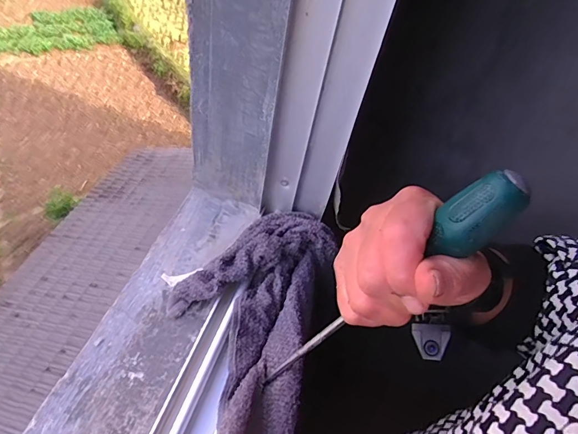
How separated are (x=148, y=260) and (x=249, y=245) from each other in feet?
0.406

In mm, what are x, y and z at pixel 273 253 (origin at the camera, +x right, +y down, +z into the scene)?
(-15, 36, 392)

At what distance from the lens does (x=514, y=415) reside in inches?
8.83

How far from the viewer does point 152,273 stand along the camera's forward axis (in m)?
0.430

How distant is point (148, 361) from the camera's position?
0.368m

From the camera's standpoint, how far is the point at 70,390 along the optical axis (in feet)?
1.132

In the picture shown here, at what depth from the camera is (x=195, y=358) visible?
1.196ft

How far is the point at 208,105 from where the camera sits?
1.366ft

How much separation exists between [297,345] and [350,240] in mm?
124

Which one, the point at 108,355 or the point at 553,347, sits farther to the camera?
the point at 108,355

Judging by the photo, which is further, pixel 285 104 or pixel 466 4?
pixel 466 4

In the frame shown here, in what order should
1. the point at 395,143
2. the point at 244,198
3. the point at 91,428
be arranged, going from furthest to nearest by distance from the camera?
1. the point at 395,143
2. the point at 244,198
3. the point at 91,428

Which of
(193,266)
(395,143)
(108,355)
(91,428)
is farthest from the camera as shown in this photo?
(395,143)

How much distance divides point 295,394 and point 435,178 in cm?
53.5

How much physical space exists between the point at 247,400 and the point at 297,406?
0.142 feet

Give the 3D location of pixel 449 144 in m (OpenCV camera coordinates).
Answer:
(0.283, -0.127, 0.703)

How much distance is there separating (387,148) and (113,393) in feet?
1.849

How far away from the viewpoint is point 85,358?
0.365 m

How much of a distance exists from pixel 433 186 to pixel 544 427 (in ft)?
1.836

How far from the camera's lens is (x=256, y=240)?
40.2 cm

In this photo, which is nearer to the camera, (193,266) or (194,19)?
(194,19)

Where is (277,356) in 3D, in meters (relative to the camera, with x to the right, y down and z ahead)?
(-0.010, 0.118, 0.336)

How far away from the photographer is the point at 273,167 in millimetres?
433
